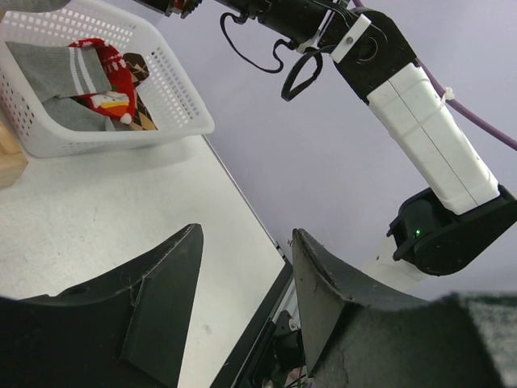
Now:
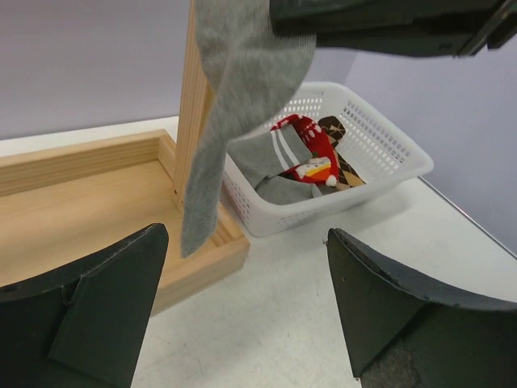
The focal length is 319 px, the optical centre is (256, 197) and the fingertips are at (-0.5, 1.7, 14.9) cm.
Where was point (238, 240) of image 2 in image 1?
[14, 155]
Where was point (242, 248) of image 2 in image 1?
[18, 165]
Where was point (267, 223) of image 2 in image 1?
[51, 145]
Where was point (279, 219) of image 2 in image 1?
[66, 143]
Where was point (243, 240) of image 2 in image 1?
[20, 157]
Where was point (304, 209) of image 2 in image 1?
[94, 139]
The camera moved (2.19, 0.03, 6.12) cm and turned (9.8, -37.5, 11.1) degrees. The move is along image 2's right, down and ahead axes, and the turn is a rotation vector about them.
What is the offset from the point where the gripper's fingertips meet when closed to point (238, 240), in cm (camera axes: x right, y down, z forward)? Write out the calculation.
In image 1: (14, 155)
Lens distortion: small, but there's too little parallax to triangulate reliably
Depth by eye ~ 36.9 cm
Right of the camera = (x - centre x) * depth / focal length = (238 - 256) * 36.9 / 319 = -2.1 cm
Down from the camera = (y - centre y) * depth / focal length = (240 - 197) * 36.9 / 319 = 5.0 cm
Offset = (right, down, depth) - fingertips = (-2.1, 5.0, 36.9) - (-0.5, 1.7, 14.9) = (-1.6, 3.3, 22.0) cm
Between the fingers? no
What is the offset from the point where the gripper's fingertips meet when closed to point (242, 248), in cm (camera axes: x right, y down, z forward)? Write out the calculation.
In image 1: (18, 165)
Lens distortion: small, but there's too little parallax to triangulate reliably
Depth by eye ~ 36.4 cm
Right of the camera = (x - centre x) * depth / focal length = (242 - 256) * 36.4 / 319 = -1.6 cm
Down from the camera = (y - centre y) * depth / focal length = (248 - 197) * 36.4 / 319 = 5.8 cm
Offset = (right, down, depth) - fingertips = (-1.6, 5.8, 36.4) - (-0.5, 1.7, 14.9) = (-1.1, 4.1, 21.5) cm
Between the fingers? no
